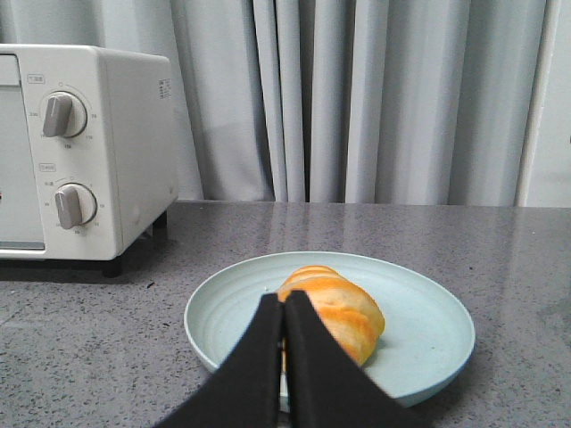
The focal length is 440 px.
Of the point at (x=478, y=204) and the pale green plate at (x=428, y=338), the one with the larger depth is the point at (x=478, y=204).
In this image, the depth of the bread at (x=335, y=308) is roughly 28 centimetres.
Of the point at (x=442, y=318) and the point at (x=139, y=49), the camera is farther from the point at (x=139, y=49).
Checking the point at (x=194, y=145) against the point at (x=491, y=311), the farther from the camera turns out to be the point at (x=194, y=145).
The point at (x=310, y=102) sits 68 centimetres from the camera.
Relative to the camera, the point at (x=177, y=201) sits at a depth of 67 centimetres.
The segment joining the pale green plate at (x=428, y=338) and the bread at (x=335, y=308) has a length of 8 centimetres.
